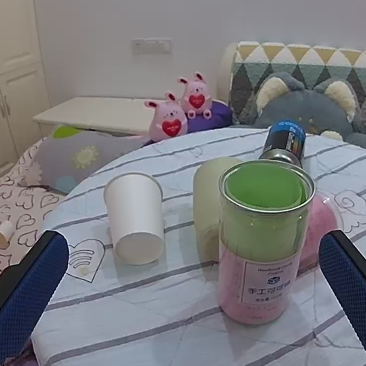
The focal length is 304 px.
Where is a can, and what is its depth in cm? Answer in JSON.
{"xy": [285, 142], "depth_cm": 42.5}
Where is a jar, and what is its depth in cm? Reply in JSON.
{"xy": [263, 245], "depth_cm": 19.2}
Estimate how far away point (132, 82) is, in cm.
171.5
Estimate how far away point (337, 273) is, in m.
0.092
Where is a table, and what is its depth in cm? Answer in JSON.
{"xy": [199, 363], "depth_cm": 20.1}
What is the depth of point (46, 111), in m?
1.691
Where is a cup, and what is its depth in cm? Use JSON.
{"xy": [135, 218], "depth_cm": 30.4}
